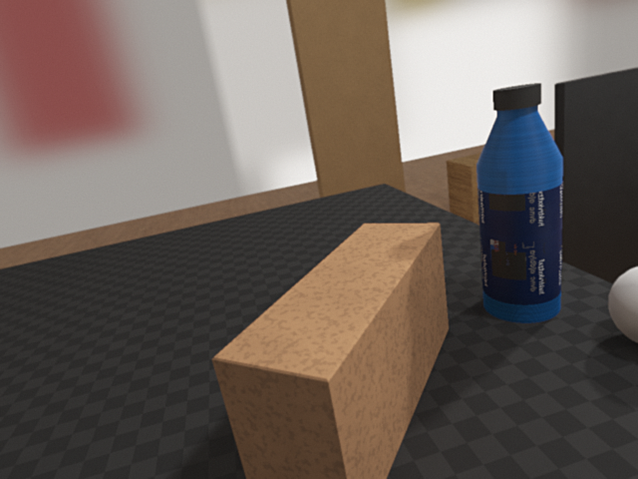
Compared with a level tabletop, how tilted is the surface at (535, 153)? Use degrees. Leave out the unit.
66
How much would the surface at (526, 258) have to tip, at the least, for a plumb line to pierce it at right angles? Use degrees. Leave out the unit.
90
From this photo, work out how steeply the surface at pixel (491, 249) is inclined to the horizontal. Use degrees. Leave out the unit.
90
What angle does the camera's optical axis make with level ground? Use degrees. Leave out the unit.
19
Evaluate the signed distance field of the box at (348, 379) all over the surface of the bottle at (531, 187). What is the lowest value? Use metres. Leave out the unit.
0.04
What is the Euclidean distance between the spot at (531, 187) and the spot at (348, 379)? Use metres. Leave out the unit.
0.19
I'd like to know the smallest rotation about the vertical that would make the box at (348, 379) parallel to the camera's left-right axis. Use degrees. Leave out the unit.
62
